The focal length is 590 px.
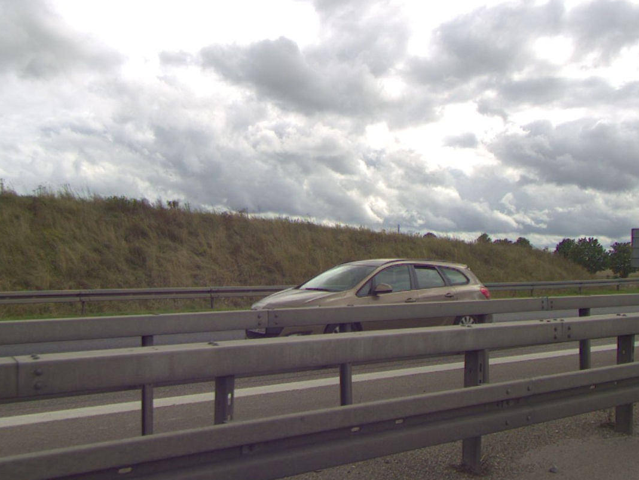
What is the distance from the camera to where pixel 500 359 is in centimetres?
874

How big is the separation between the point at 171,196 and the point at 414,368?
1148 inches

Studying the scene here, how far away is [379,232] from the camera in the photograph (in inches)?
1733

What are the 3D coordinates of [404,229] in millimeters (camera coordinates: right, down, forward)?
(6377, -776, 46339)

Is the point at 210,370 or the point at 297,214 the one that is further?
the point at 297,214

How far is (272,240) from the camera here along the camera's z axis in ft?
116

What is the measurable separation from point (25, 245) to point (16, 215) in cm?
252

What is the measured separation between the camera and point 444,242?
47882mm

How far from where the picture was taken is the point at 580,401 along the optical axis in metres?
4.50

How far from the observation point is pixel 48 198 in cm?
2821

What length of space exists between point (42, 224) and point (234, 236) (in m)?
10.6

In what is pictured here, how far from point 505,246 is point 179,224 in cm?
3287

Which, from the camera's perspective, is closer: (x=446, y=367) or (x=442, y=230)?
(x=446, y=367)

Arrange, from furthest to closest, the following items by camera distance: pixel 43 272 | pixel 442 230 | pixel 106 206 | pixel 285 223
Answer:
pixel 442 230 > pixel 285 223 > pixel 106 206 > pixel 43 272

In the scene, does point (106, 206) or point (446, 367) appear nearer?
point (446, 367)

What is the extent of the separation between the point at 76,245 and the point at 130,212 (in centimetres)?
476

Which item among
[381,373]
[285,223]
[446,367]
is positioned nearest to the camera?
[381,373]

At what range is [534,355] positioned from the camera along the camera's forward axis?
922 cm

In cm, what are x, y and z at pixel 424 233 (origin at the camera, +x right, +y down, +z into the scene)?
(814, -44, 4792)

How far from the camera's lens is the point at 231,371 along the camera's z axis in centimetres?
307

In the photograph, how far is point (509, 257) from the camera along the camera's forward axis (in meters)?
51.2

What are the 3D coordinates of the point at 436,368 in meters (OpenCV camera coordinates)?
(1.50, 1.63, 7.89)

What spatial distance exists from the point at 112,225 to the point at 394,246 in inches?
827
